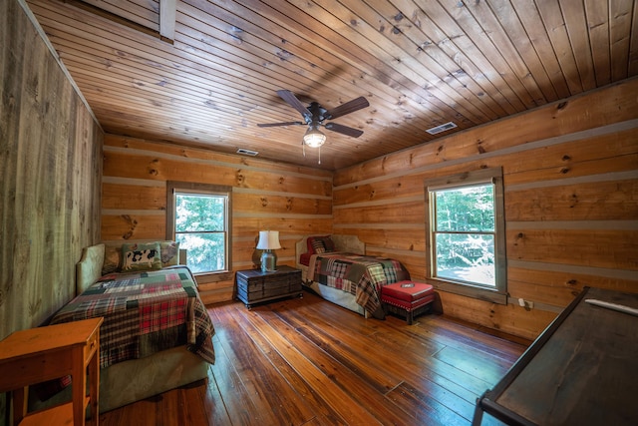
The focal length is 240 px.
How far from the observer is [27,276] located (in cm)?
147

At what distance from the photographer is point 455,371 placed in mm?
2115

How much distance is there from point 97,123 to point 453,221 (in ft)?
15.7

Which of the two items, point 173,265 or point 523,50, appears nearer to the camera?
point 523,50

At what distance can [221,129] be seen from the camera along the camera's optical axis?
3223 millimetres

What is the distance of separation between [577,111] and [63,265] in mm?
4932

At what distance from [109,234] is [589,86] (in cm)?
566

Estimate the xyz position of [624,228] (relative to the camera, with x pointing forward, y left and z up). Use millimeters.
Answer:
(2156, -2728, -142)

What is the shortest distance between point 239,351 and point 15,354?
5.55ft

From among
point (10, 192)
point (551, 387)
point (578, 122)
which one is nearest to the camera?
point (551, 387)

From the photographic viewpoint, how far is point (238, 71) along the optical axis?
2008 mm

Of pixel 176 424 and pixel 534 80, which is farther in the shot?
pixel 534 80

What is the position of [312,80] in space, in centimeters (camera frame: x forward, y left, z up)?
(211, 6, 116)

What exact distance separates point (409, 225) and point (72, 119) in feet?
13.7

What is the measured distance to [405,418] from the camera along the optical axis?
5.31 feet

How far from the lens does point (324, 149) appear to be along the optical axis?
161 inches

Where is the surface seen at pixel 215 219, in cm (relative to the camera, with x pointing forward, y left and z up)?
(414, 177, -12)

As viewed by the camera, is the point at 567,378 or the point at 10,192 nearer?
the point at 567,378

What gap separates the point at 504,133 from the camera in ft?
9.48

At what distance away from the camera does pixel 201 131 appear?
3.30 m

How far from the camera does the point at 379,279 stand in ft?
11.2

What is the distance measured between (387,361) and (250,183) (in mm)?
3469

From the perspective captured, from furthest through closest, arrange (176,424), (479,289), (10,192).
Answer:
1. (479,289)
2. (176,424)
3. (10,192)
